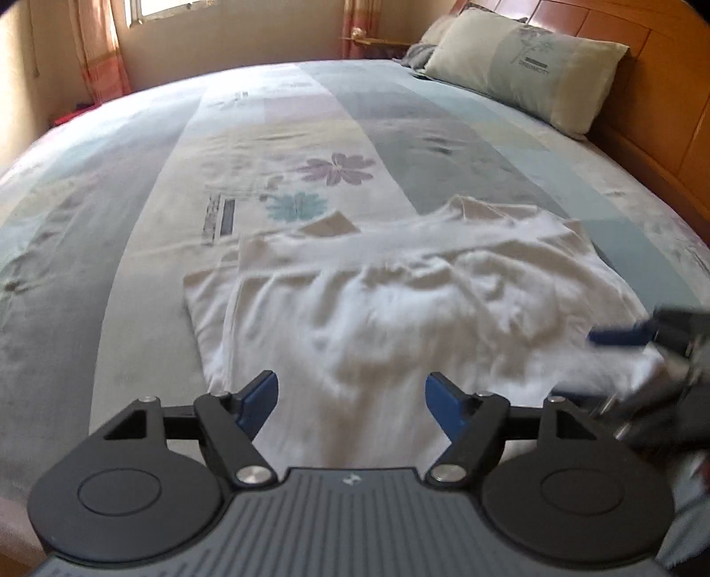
Between the spot at [309, 57] and the spot at [165, 164], the one that comes first in depth is the spot at [165, 164].
Taking depth into account, the spot at [309, 57] and the spot at [337, 168] are 208.6 centimetres apart.
Measured from the camera, the spot at [207, 36] is 150.2 centimetres away.
The distance separating the spot at [86, 336] and the spot at [165, 164] is roughly 35.6 centimetres.
Relative to the camera, the spot at [557, 193] sits at a depth of 45.0 centimetres.
The spot at [542, 142] appears at a camera distance of 59.9 centimetres.
A string stretched from the spot at [542, 142] to the spot at [557, 193] would measure 25.0 centimetres.
